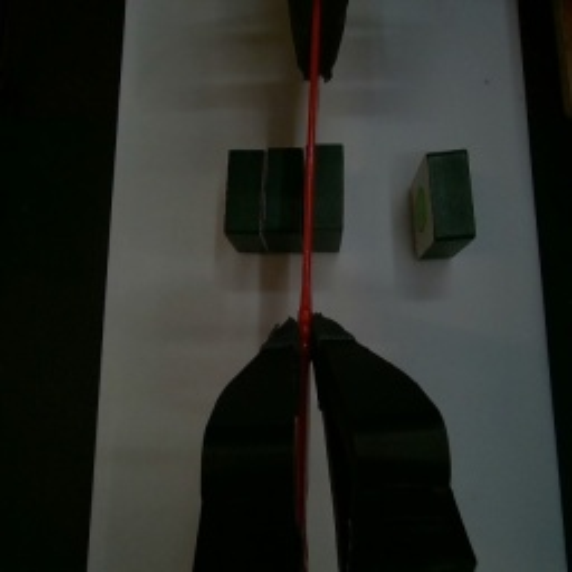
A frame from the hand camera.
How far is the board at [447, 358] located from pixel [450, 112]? ~11.9 centimetres
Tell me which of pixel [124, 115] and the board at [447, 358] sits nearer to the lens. The board at [447, 358]
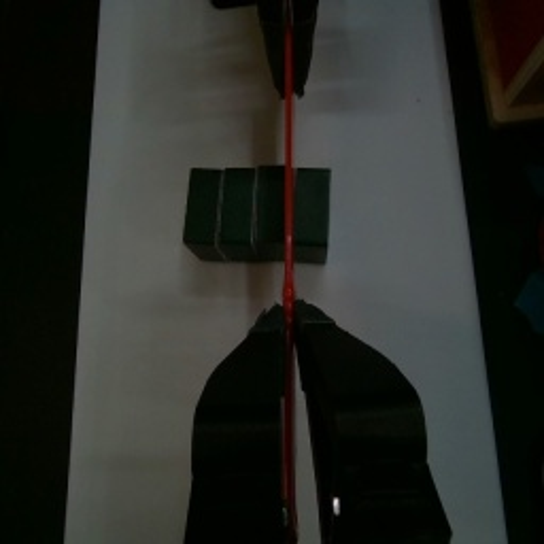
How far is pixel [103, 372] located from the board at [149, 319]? ~4.2 centimetres
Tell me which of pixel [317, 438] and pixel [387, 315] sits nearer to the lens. Pixel [317, 438]
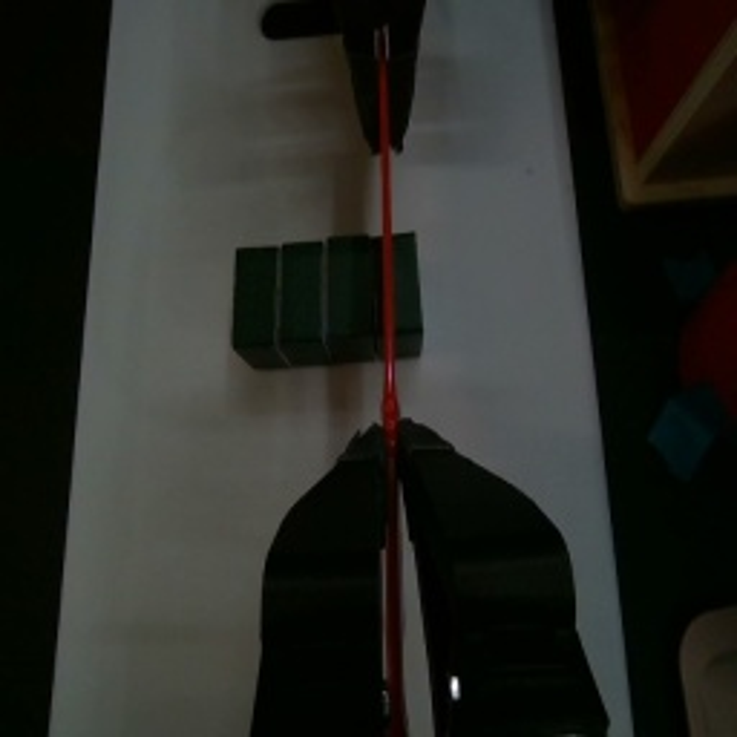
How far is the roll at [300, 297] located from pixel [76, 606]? ~16.8 centimetres
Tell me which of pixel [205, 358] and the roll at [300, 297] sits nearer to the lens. The roll at [300, 297]
